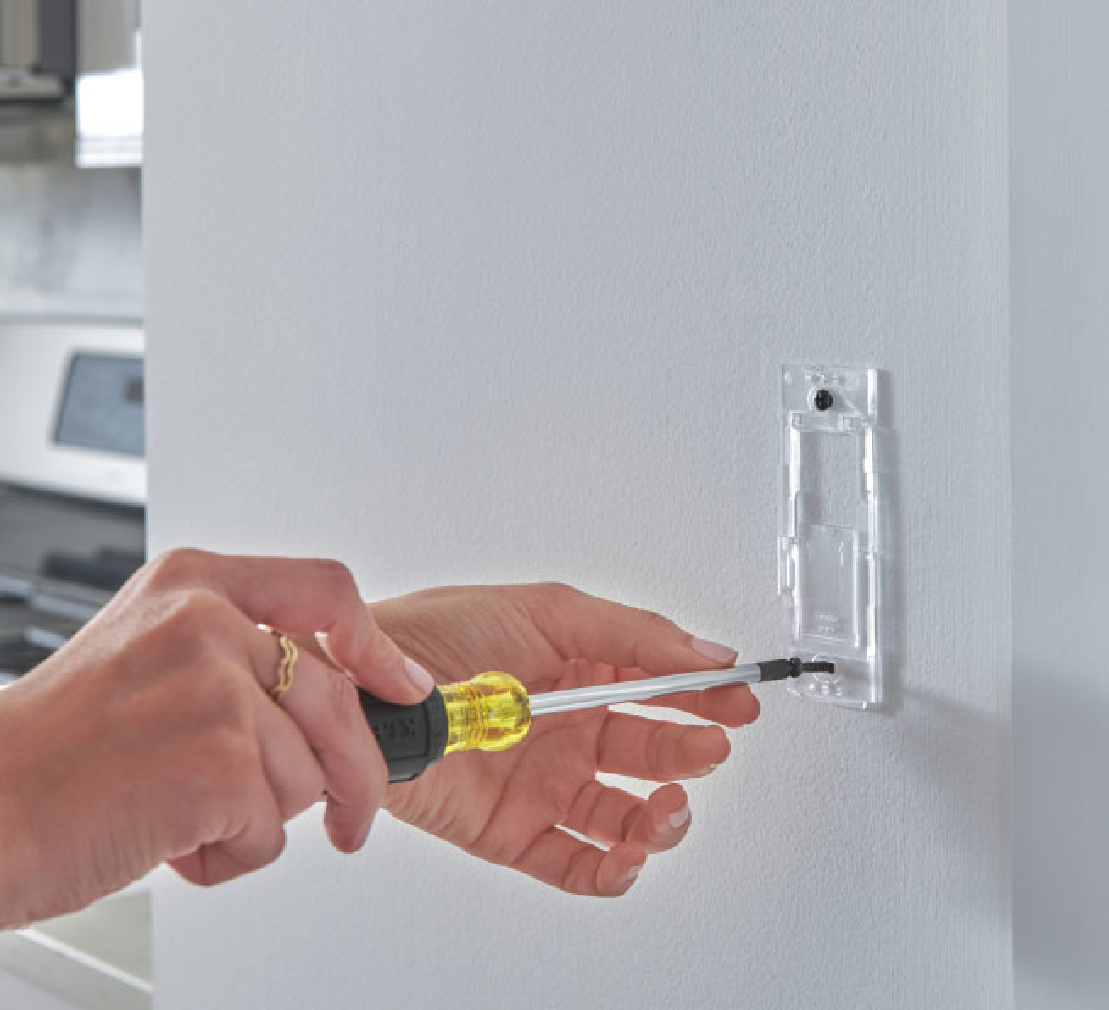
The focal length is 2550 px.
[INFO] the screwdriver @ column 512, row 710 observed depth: 77.2 centimeters.
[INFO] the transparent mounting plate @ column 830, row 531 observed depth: 84.7 centimeters.
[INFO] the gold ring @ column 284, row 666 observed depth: 73.9 centimeters.
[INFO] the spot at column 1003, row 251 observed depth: 79.0 centimeters.
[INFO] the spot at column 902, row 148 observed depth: 81.9 centimeters.
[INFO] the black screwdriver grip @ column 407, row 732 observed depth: 75.7 centimeters.
